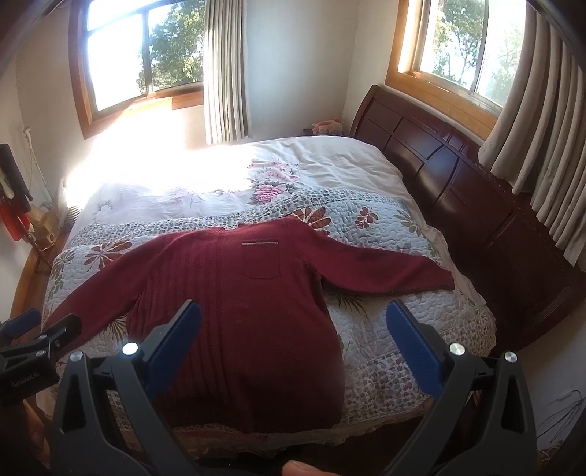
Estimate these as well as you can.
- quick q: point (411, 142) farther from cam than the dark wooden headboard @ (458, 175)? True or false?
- true
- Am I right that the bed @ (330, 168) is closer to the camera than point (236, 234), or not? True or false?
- false
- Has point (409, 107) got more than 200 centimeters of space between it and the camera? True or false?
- false
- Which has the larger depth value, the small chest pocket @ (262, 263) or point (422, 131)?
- point (422, 131)
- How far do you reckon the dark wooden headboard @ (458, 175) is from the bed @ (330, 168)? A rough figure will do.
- around 65 centimeters
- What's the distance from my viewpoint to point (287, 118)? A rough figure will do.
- around 189 centimeters
